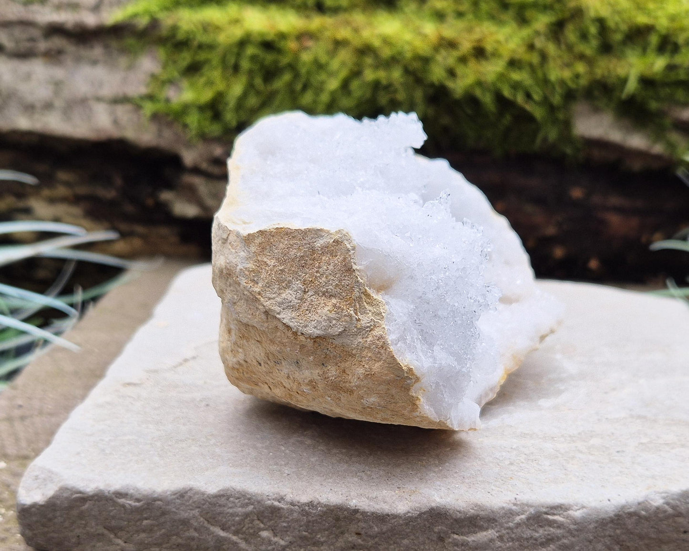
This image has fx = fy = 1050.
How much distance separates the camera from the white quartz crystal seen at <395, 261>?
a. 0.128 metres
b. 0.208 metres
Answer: b
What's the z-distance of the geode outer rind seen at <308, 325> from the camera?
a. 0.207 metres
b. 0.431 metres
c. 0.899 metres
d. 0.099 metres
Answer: a
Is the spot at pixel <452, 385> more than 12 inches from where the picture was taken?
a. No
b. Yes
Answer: a
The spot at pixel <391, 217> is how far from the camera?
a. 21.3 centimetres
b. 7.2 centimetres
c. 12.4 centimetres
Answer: a
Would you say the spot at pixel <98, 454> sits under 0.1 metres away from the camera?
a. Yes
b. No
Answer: b
